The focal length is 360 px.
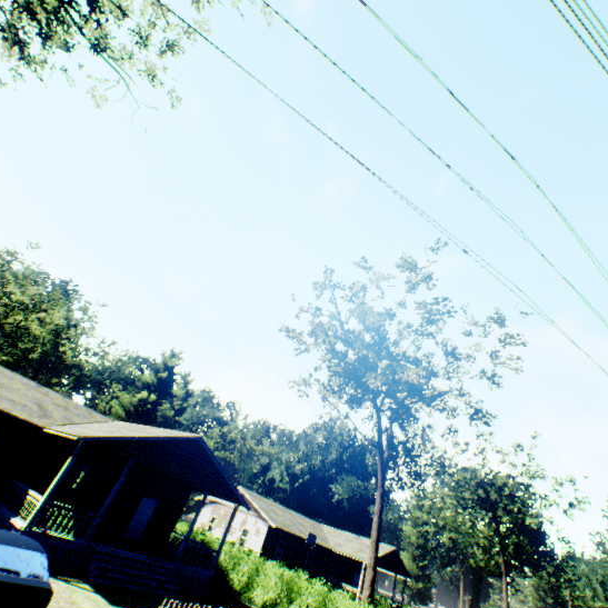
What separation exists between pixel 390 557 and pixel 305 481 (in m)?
19.5

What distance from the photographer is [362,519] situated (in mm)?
56472

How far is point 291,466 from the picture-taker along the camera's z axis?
192 feet

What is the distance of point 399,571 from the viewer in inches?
1632

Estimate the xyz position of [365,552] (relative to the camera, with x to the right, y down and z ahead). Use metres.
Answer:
(6.64, 26.32, 38.18)

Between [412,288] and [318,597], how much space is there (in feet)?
60.7

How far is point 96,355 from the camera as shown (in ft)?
242

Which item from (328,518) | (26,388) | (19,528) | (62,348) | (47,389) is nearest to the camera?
(19,528)

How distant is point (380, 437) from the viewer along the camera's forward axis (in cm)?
2545

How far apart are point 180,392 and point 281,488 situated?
25.9 meters

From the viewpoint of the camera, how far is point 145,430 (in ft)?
67.8

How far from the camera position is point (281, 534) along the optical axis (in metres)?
35.5

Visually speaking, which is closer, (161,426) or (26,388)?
(26,388)

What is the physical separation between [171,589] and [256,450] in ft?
209

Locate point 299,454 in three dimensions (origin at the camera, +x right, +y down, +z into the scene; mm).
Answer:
(-494, 25468, 61559)

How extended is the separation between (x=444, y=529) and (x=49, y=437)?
7283 cm

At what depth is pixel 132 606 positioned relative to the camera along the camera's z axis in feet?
46.9

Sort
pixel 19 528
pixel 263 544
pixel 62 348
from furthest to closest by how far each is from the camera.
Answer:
pixel 62 348, pixel 263 544, pixel 19 528

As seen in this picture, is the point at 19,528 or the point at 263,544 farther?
the point at 263,544

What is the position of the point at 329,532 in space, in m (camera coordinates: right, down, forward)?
(3.29, 27.71, 43.92)

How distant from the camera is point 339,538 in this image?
42179 millimetres

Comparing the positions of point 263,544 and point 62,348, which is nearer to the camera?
point 263,544

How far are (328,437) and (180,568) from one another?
49199mm
